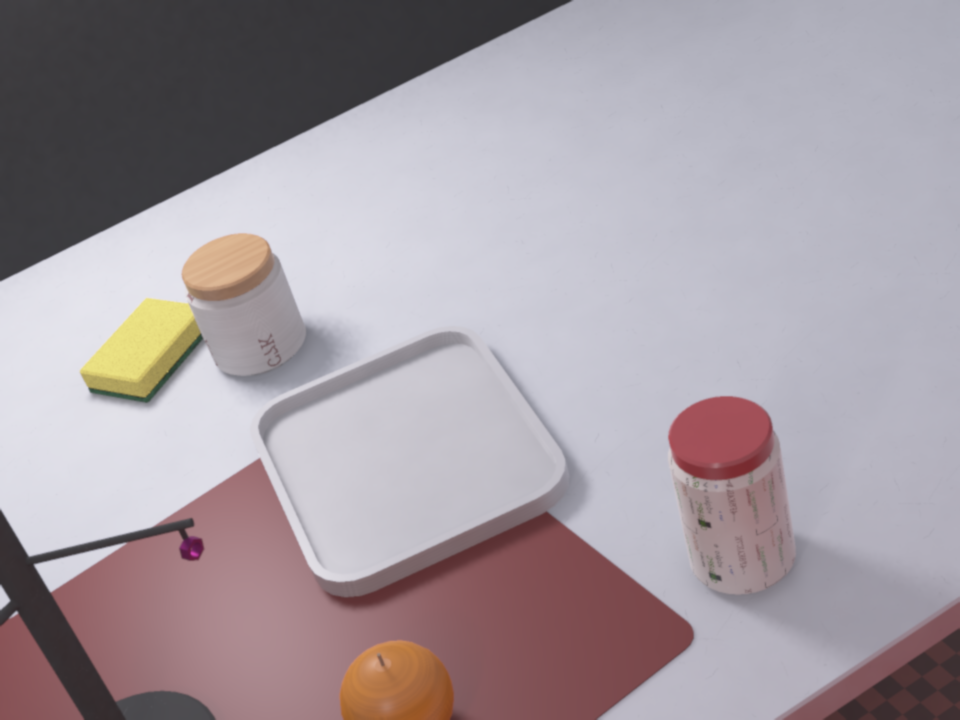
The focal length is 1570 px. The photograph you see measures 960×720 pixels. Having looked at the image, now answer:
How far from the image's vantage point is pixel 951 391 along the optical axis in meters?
1.141

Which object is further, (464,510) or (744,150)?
(744,150)

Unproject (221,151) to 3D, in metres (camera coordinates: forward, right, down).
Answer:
(1.618, -0.267, -0.215)

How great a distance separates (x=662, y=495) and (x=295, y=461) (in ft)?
0.986

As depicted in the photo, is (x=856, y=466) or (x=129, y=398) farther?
(x=129, y=398)

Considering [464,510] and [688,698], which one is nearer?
[688,698]

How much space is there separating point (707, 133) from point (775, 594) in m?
0.576

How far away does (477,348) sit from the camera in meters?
1.283

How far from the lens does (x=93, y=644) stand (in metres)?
1.141

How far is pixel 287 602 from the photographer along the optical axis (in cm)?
112.9

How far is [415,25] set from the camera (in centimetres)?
166.1

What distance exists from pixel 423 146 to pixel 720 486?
70.2 cm

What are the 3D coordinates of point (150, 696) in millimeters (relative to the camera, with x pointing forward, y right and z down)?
(1070, -225, 230)

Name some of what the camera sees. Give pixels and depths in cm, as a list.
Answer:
- sponge (143, 351): 136.7 cm
- jar (243, 304): 129.6 cm

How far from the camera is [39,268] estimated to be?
1.567 metres

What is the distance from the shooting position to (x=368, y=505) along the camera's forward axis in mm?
1183

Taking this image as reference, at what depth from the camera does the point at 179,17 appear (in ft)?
5.010

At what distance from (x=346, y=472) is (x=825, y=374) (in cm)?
37.4
